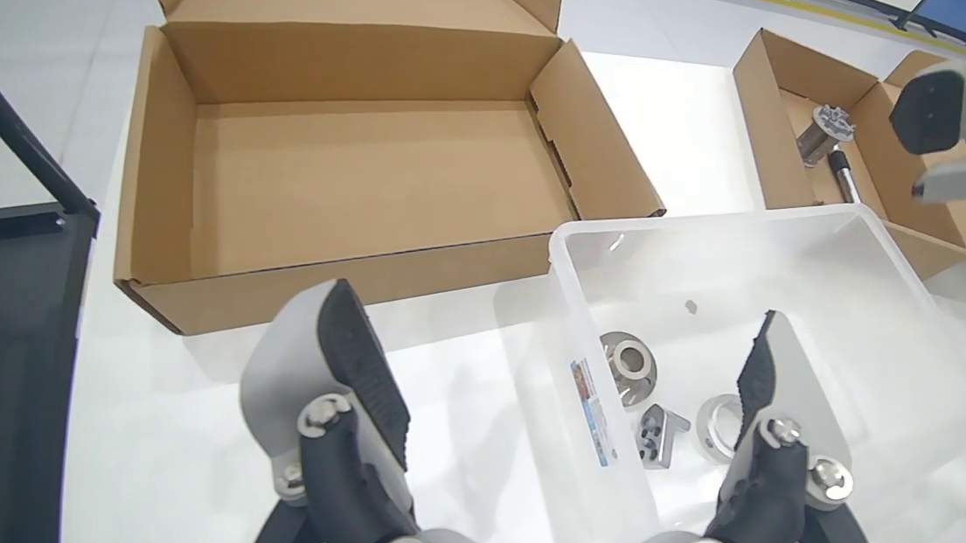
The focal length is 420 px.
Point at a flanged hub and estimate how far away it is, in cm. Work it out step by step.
Pixel: (628, 360)
Opposite edges: (621, 332), (644, 399)
Size in the image = sqrt((644 - 621)**2 + (399 - 332)**2) = 71 px
Real size ~ 5.2 cm
Depth = focal length * real size / size in the image = 420 * 5.2 / 71 = 30.8 cm
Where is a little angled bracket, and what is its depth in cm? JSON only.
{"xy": [659, 430], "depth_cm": 28.9}
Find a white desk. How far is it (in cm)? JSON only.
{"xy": [178, 426], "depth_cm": 23.0}
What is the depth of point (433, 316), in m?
0.298
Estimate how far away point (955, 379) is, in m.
0.285
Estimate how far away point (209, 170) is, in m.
0.306
